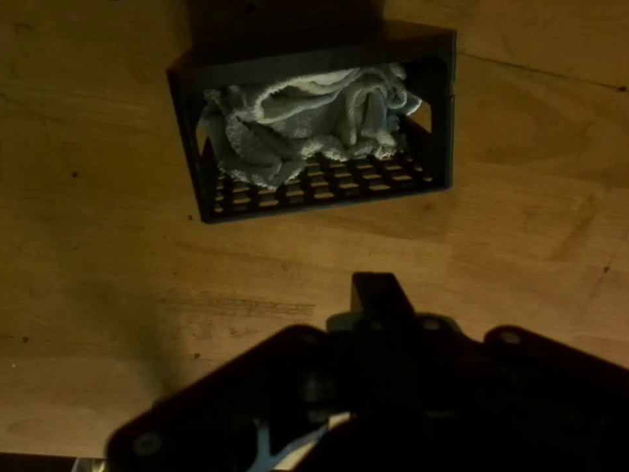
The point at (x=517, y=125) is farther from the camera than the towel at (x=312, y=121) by 3.8 inches.
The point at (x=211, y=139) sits 11.5 inches from the camera.
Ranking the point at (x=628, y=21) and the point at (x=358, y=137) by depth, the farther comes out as the point at (x=628, y=21).
